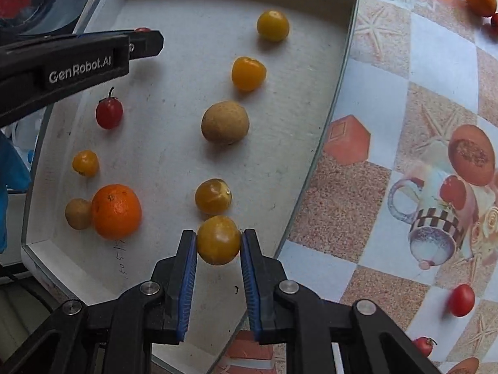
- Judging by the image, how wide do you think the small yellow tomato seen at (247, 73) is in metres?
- I'd put it at 0.020 metres.
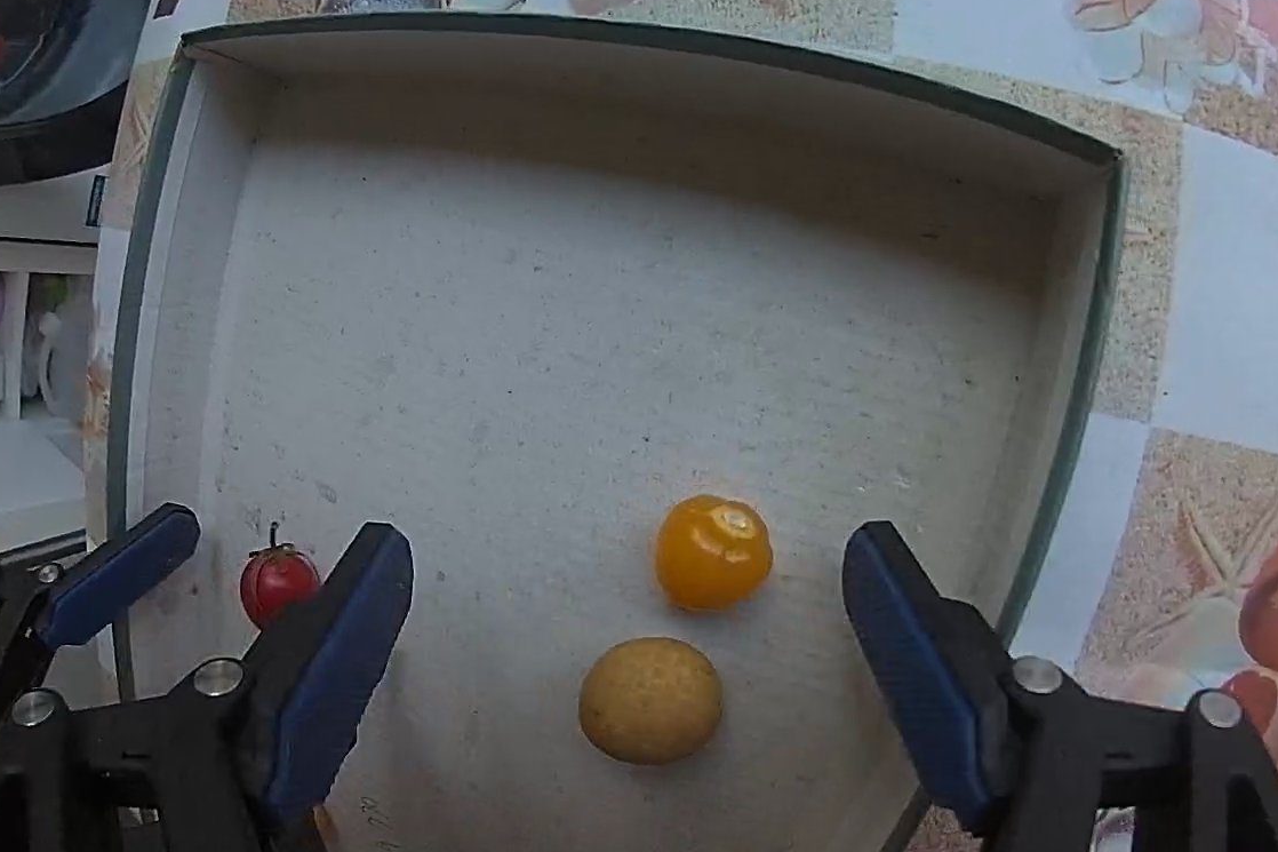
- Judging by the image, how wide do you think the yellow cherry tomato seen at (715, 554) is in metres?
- I'd put it at 0.022 metres.
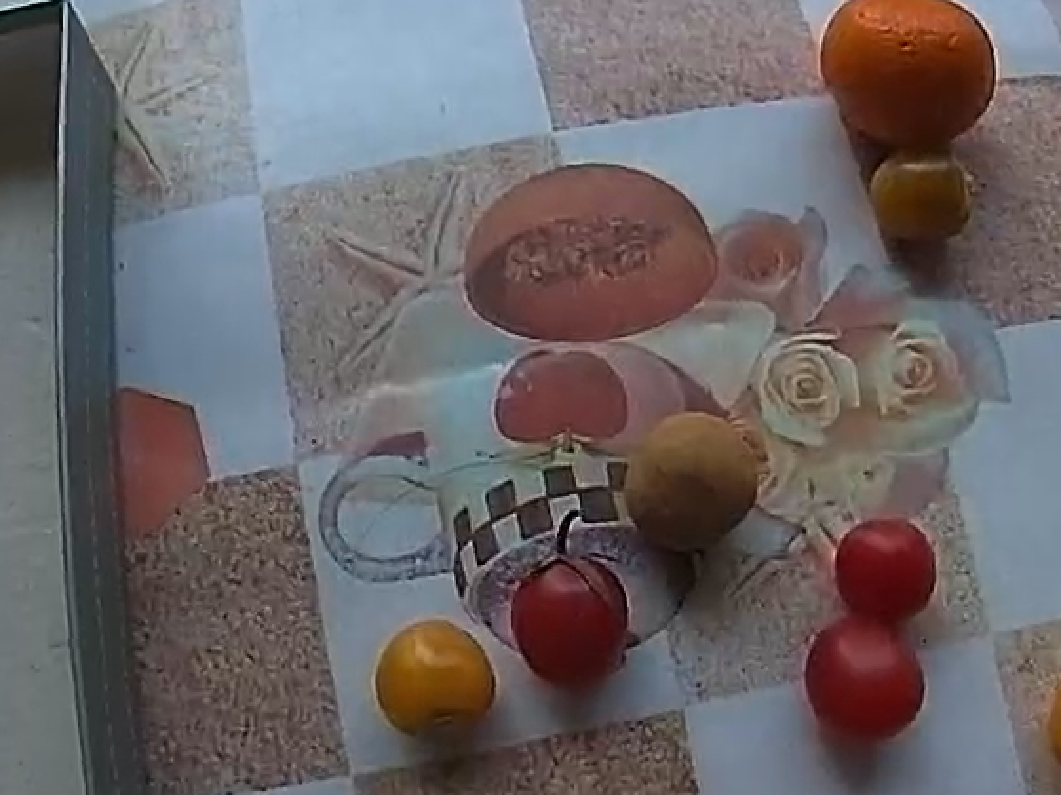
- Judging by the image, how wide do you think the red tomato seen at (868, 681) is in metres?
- I'd put it at 0.022 metres.
